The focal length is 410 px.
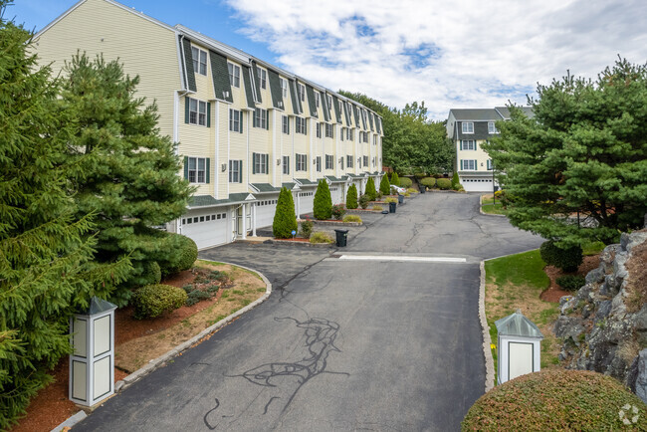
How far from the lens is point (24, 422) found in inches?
302

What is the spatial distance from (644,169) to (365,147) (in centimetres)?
4707

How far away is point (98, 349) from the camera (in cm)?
841

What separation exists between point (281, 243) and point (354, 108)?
107ft

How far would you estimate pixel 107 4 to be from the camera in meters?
23.8

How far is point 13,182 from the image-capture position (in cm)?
661

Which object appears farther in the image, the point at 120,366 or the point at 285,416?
the point at 120,366

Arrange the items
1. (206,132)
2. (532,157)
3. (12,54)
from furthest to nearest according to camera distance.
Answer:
(206,132) > (532,157) > (12,54)

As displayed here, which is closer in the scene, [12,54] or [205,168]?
[12,54]

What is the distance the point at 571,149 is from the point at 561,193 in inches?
59.9

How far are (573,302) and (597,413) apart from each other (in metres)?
7.02

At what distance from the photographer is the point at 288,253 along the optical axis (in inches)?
929

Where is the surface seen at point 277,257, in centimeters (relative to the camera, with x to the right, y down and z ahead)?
(-252, 225, 2252)

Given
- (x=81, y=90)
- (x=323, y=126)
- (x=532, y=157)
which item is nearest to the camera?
(x=81, y=90)

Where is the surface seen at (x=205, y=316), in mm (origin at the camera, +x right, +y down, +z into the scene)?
(-3779, 3205, 13234)

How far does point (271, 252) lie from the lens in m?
23.9

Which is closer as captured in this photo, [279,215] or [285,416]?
[285,416]

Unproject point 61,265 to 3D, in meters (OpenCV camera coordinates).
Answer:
(-4.37, 0.82, 6.88)

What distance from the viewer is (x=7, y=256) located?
6.48m

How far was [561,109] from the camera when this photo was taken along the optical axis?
1451cm

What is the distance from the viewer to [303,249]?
2481 cm

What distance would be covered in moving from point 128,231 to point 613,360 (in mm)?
11382

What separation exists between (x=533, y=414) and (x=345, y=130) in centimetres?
4645
